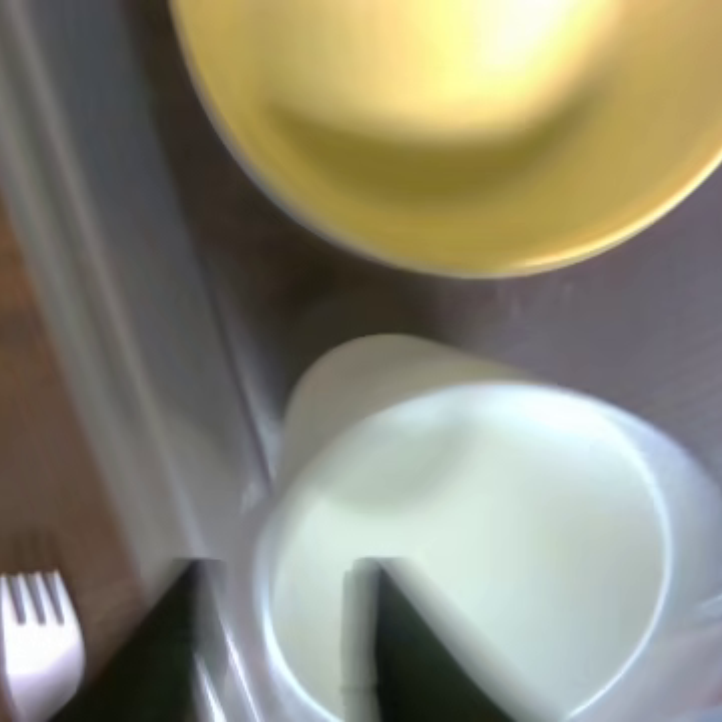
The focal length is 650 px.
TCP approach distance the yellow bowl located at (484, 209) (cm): 8.0
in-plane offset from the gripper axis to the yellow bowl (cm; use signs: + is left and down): (-5.0, -3.8)
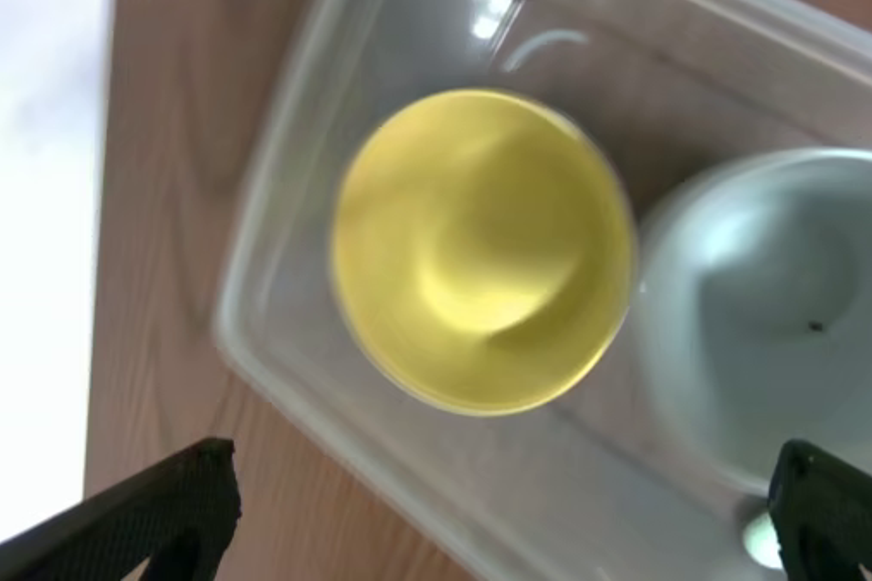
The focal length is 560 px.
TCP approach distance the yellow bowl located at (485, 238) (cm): 17.0
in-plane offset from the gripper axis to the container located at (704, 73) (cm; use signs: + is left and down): (-8.5, -4.6)
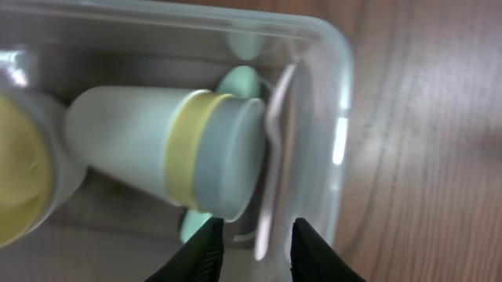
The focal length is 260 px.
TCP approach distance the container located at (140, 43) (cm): 14.6
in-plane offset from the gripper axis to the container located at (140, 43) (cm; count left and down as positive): (9.0, -5.3)
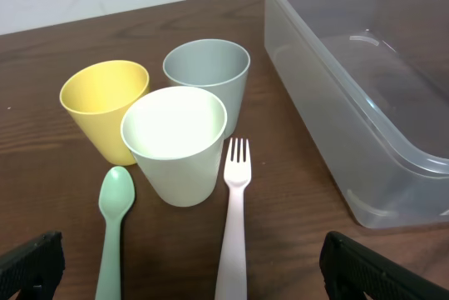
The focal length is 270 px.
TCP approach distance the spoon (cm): 13.5
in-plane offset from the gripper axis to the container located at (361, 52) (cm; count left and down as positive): (-23.7, -3.1)
